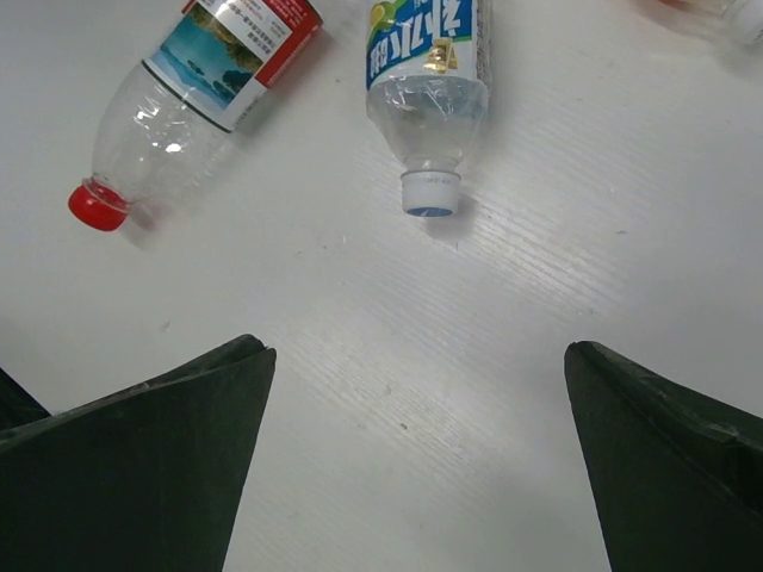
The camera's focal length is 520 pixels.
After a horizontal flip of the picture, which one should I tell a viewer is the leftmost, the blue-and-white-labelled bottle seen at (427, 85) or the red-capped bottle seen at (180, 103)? The blue-and-white-labelled bottle.
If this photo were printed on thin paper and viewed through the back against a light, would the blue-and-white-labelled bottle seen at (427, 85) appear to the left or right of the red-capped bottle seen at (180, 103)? Left.
